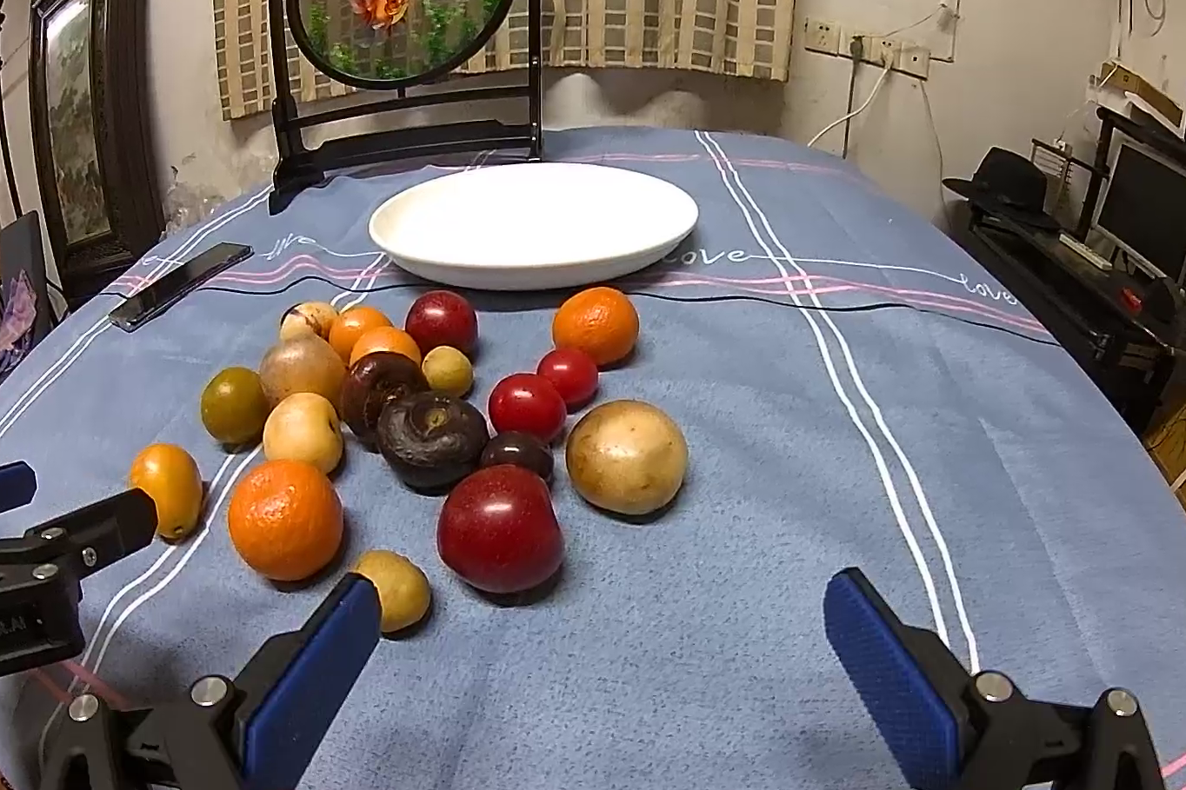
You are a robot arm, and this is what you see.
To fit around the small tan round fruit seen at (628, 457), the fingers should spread 1.8 inches.
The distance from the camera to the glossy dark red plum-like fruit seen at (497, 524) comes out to 6.1 inches.
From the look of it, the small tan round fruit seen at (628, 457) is 7.4 inches from the camera.
